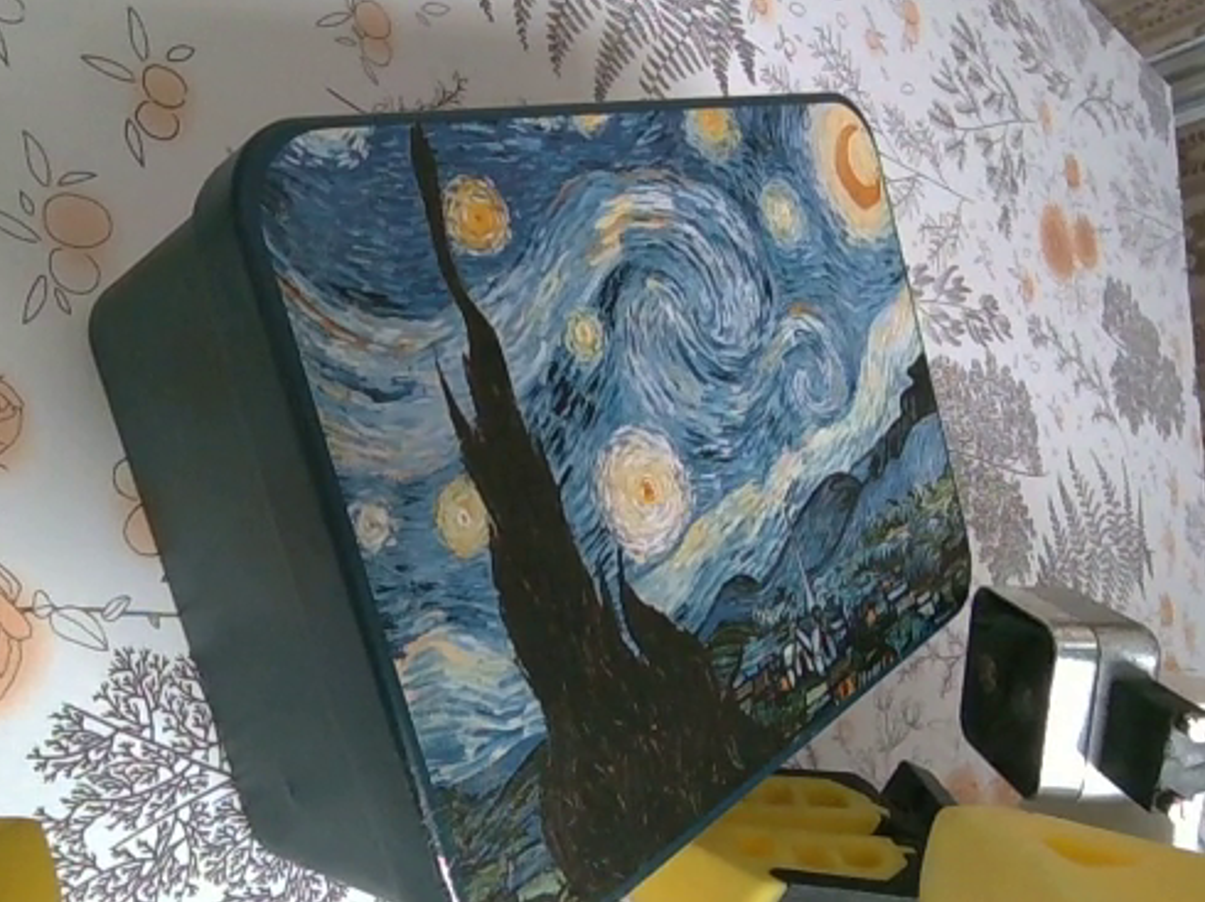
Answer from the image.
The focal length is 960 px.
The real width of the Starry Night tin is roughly 126 mm.
